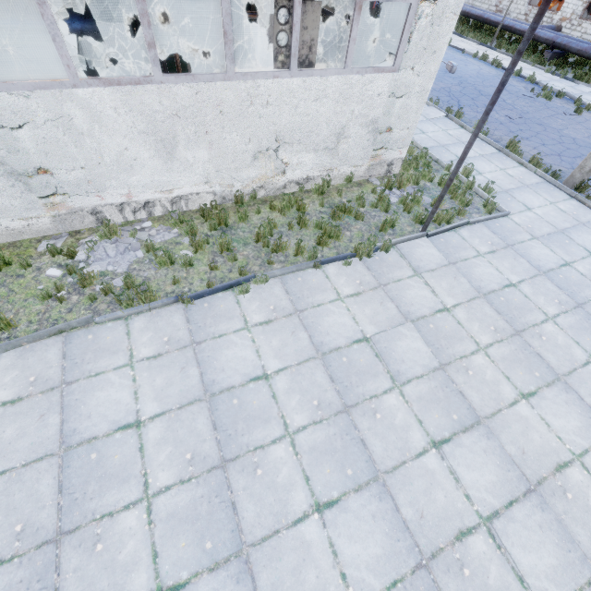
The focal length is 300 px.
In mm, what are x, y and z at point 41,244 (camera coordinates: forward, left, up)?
(6352, 5468, 1102)

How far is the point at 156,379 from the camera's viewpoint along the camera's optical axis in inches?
188

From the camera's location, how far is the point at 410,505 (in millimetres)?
4031

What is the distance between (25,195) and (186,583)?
7064mm

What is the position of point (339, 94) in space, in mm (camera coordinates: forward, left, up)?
(6766, -1004, 4599)

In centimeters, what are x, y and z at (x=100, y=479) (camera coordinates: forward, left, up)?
(392, 259, -245)

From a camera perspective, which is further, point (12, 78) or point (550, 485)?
point (12, 78)

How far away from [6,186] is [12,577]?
20.1 ft

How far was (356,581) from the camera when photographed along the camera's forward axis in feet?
11.6

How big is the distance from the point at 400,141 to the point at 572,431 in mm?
7739

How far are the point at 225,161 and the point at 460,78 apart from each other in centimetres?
1650

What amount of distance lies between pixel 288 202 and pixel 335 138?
82.1 inches

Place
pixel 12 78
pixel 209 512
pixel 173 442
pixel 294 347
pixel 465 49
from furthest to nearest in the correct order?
pixel 465 49 > pixel 12 78 > pixel 294 347 > pixel 173 442 > pixel 209 512

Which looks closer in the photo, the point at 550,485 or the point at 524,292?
the point at 550,485

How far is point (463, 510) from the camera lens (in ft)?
13.3

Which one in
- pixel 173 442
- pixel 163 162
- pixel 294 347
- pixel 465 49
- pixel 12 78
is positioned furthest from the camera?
pixel 465 49

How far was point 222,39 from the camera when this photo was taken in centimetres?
547

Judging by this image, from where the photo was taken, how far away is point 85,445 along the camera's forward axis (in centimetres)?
414

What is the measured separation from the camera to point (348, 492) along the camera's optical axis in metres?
4.06

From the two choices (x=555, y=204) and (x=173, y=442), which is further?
(x=555, y=204)

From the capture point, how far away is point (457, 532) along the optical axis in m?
3.89

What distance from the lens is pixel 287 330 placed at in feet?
18.2

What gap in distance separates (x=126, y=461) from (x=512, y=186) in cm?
1218
